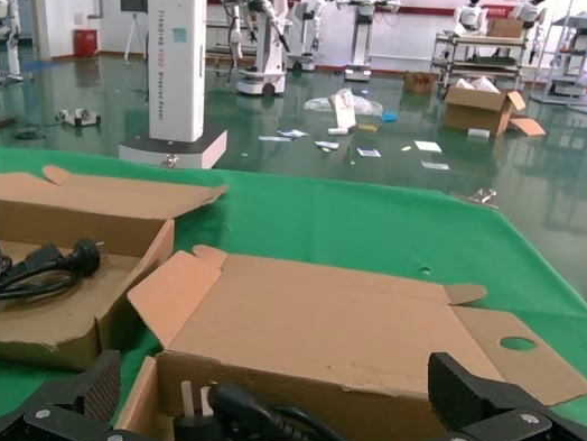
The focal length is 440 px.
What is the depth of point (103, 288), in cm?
44.8
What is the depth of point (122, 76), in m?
6.226
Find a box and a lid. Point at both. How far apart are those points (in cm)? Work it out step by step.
Box: pixel (334, 342), depth ≈ 32.8 cm
Lid: pixel (134, 199), depth ≈ 61.8 cm
Offset across the image ≈ 23.9 cm
Depth offset = 61.8 - 32.8 = 29.0 cm
Total distance = sqrt(offset across the image^2 + depth offset^2) = sqrt(23.9^2 + 29.0^2) = 37.6 cm
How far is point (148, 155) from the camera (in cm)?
247.7
